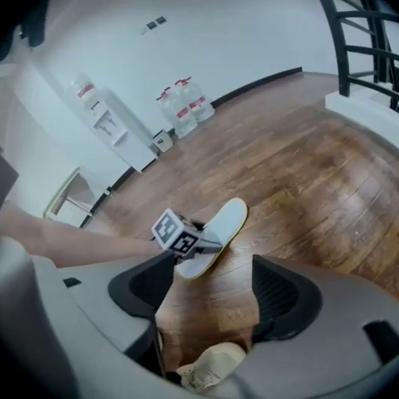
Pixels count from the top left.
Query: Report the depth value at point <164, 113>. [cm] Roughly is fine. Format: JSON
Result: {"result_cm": 119}
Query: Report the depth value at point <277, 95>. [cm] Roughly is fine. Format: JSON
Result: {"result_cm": 78}
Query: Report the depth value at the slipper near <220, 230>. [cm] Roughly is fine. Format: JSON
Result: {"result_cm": 41}
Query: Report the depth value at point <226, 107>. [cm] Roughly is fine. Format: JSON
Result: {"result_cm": 121}
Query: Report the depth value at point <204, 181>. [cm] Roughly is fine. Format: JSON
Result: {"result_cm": 64}
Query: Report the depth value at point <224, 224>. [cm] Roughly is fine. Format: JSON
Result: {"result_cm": 41}
